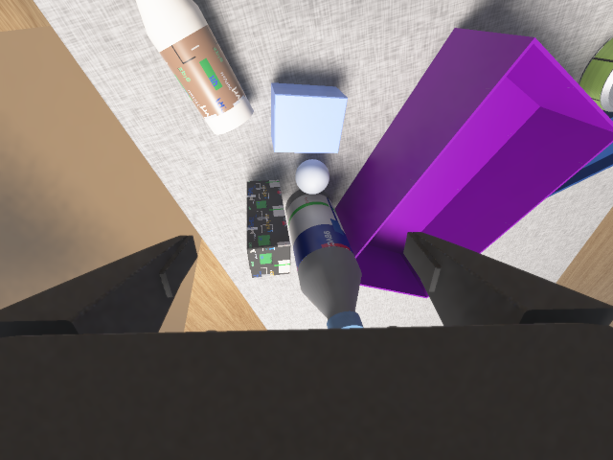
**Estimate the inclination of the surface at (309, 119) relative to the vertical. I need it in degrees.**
Roughly 90 degrees

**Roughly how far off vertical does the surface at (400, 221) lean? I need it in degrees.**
Roughly 90 degrees

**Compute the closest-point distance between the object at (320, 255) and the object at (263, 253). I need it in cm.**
Roughly 0.8 centimeters

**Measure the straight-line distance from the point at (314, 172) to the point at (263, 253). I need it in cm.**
Roughly 10.8 centimeters

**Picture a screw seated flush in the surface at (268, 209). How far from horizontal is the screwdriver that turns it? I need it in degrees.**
Roughly 0 degrees

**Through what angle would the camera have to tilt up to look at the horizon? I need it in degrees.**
Roughly 48 degrees

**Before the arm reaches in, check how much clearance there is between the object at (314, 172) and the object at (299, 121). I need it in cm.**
Roughly 1.9 centimeters

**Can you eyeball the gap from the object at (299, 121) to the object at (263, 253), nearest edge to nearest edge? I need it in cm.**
Roughly 5.4 centimeters

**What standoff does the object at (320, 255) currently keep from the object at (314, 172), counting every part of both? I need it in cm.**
Roughly 0.6 centimeters

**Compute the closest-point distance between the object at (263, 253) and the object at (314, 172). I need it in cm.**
Roughly 2.0 centimeters

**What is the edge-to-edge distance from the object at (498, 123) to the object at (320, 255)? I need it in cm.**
Roughly 0.6 centimeters

